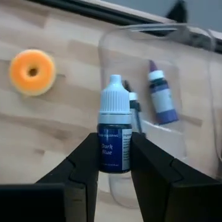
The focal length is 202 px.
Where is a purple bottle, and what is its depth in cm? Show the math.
Pixel: (161, 97)
Endpoints: (151, 60), (169, 122)
Size in the image = √((169 - 151)² + (122 - 60)²) = 65 px
Physical size ≈ 12.0 cm
Depth = focal length × physical size / size in the image = 202 × 12.0 / 65 = 37.3 cm
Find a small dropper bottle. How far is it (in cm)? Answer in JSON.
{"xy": [113, 134], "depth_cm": 9.5}
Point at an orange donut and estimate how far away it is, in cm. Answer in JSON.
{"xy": [31, 71], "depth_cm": 36.3}
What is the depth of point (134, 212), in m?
0.361
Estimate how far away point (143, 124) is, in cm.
38.3
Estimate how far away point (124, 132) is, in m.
0.096
